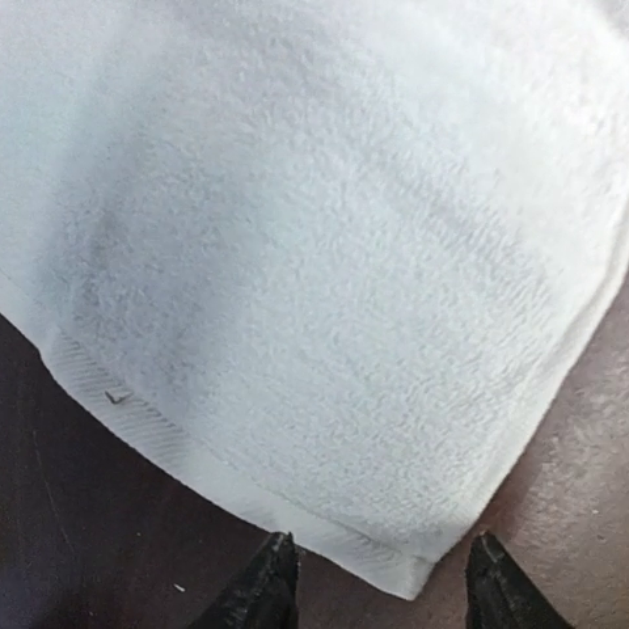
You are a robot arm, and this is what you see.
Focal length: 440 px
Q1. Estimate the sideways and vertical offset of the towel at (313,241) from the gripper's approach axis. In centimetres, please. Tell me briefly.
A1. Move the gripper 1.5 cm left and 6.4 cm up.

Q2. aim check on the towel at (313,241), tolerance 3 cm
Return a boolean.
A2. False

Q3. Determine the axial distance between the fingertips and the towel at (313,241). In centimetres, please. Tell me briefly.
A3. 3.3 cm forward.

